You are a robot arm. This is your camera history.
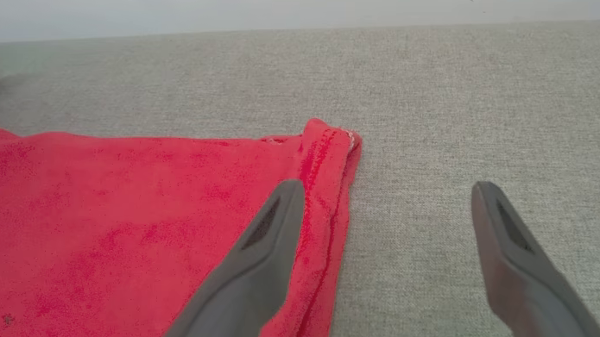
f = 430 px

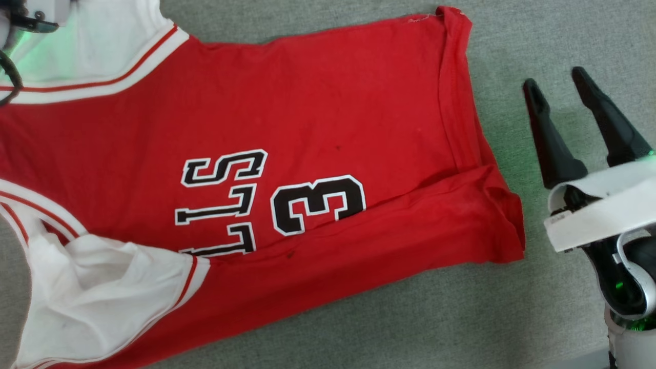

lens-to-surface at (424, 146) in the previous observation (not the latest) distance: 8.6 in
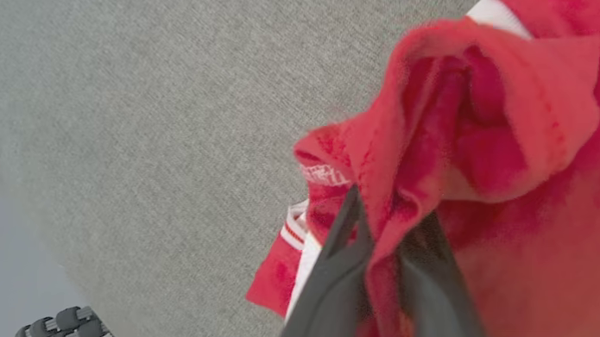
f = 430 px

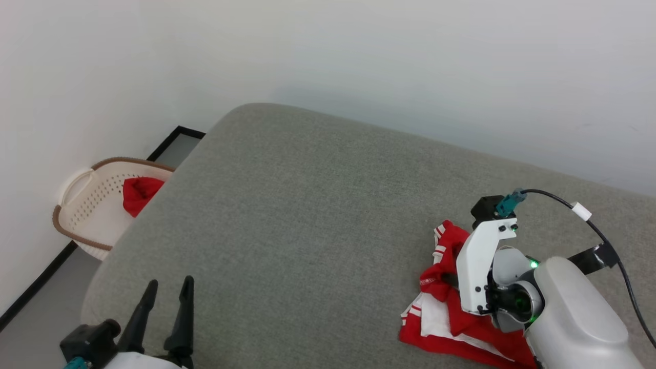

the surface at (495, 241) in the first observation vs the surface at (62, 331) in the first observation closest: the surface at (495, 241) in the first observation
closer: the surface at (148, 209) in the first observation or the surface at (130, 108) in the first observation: the surface at (148, 209) in the first observation
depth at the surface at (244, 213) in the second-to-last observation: 8.0 in
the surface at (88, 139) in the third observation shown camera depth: 9.9 in
